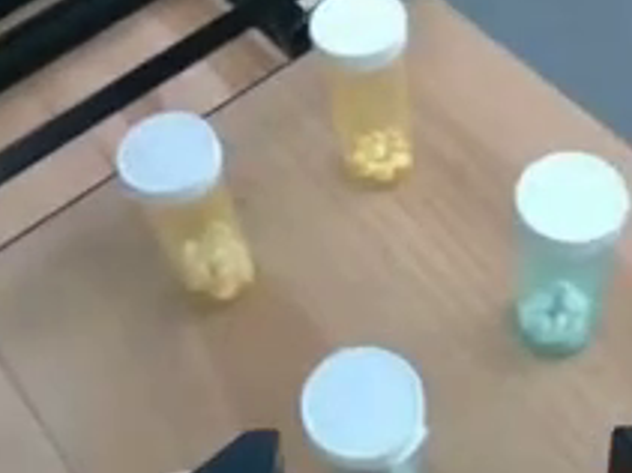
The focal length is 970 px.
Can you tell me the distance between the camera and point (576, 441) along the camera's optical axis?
0.838 feet

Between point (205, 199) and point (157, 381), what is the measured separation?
62mm

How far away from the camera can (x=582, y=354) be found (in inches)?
10.62

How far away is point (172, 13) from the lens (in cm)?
58.6

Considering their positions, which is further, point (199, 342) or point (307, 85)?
point (307, 85)

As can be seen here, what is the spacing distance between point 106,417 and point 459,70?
164mm

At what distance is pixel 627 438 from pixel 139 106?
0.882 ft

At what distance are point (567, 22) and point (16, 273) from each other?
1.545 metres

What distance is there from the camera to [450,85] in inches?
13.06

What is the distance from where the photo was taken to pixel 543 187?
0.756 feet

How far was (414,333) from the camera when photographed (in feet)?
0.921

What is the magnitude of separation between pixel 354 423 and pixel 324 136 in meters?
0.142

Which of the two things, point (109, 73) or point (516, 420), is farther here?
point (109, 73)

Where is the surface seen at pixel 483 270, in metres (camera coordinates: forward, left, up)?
(0.289, -0.051, -0.011)

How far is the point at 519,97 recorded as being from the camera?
1.067ft

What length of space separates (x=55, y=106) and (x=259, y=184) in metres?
0.278

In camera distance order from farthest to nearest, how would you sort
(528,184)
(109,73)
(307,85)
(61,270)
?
(109,73) > (307,85) > (61,270) > (528,184)

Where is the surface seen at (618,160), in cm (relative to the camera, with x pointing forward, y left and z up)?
(30.5, -9.6, 2.4)

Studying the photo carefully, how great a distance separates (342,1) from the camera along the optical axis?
274 mm

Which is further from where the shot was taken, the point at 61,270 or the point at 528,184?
the point at 61,270

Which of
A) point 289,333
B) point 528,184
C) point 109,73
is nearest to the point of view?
point 528,184

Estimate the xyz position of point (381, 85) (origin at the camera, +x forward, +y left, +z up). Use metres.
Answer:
(0.279, -0.019, 0.043)

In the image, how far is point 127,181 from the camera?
25.1 cm
